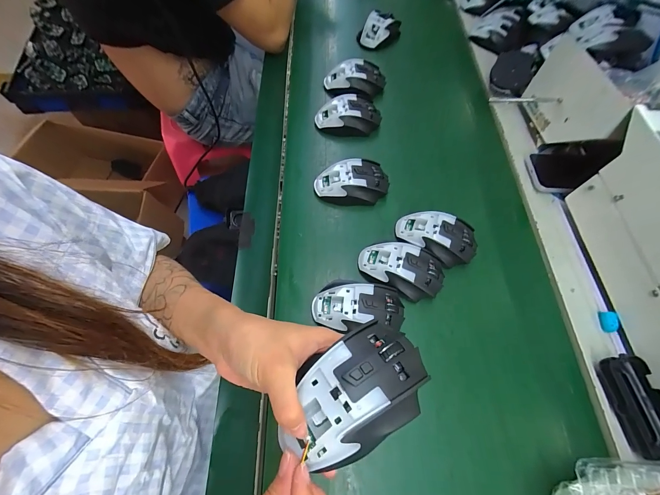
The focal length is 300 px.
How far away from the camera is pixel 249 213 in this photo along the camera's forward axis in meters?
0.453

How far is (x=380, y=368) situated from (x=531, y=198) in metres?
0.452

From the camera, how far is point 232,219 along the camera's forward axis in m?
0.621

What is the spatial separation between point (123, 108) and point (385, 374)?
4.895 ft

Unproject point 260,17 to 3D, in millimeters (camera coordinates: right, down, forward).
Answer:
(-132, -436, 564)

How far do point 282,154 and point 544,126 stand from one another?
1.532 feet

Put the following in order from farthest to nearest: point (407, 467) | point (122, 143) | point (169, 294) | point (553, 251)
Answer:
point (122, 143)
point (553, 251)
point (407, 467)
point (169, 294)

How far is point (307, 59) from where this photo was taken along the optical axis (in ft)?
2.493

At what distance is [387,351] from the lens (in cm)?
21.1

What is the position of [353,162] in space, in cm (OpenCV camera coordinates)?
(3.7, -13.4, 46.7)

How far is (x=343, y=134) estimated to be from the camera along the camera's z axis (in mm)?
541

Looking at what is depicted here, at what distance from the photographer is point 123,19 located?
0.559 meters

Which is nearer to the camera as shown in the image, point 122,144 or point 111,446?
point 111,446

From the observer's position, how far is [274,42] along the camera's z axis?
1.979 ft

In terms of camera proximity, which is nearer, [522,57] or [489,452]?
[489,452]

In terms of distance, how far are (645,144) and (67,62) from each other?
1.789 metres

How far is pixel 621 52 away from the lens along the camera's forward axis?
536 millimetres

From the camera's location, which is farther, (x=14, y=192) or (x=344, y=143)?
(x=344, y=143)

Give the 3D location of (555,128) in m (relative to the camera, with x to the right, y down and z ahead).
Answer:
(0.379, -0.201, 0.500)

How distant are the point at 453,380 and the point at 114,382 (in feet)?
1.189

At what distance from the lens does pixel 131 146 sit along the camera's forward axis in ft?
4.559

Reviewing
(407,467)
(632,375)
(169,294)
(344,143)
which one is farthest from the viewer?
(344,143)

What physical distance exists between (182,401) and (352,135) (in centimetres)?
47.7
